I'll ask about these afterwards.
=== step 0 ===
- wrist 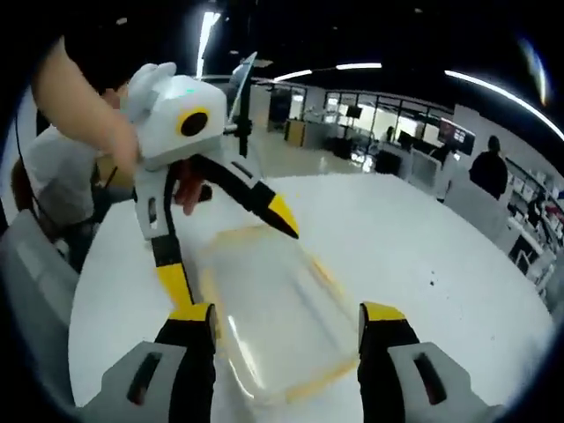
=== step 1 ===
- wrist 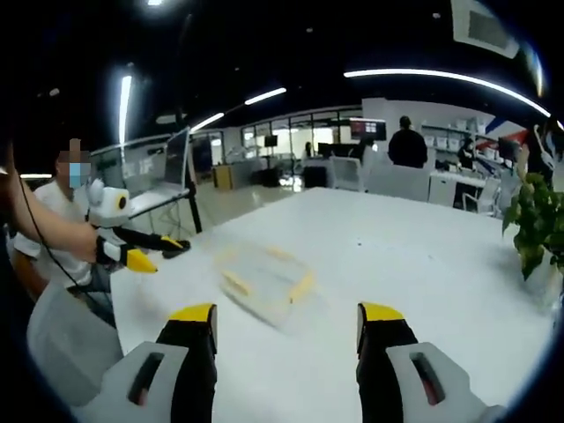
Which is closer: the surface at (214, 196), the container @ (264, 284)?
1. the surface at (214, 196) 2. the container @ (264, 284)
2. the container @ (264, 284)
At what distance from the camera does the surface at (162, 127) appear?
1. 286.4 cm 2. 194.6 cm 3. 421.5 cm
3. 421.5 cm
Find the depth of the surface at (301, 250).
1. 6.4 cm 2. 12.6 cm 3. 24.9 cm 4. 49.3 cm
4. 49.3 cm
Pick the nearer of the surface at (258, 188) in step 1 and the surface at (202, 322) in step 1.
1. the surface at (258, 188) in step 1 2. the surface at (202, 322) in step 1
2. the surface at (202, 322) in step 1
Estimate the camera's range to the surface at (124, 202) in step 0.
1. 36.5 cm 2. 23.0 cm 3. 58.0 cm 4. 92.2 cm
1. 36.5 cm
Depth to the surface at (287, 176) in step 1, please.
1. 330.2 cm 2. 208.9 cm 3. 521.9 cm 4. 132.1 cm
3. 521.9 cm
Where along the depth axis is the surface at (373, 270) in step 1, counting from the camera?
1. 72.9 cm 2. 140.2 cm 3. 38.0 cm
3. 38.0 cm
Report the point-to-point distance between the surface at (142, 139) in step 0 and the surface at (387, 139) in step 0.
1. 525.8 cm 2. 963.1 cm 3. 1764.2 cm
1. 525.8 cm
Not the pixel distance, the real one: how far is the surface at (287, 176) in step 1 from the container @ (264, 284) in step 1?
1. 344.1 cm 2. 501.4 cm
2. 501.4 cm
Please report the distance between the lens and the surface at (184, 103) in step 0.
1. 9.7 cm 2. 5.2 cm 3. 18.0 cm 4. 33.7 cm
1. 9.7 cm
